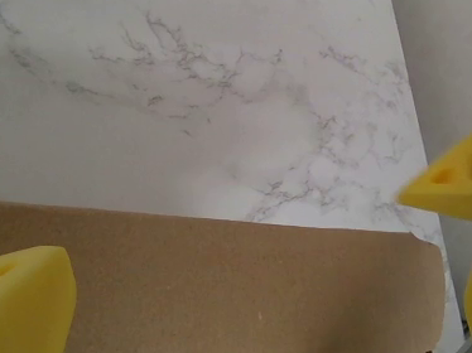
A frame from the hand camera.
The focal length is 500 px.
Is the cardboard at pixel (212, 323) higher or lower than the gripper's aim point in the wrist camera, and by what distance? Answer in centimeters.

3.8 centimetres down

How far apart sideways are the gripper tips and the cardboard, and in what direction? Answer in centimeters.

1.5 centimetres to the left

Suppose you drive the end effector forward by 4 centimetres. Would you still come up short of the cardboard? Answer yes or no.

no

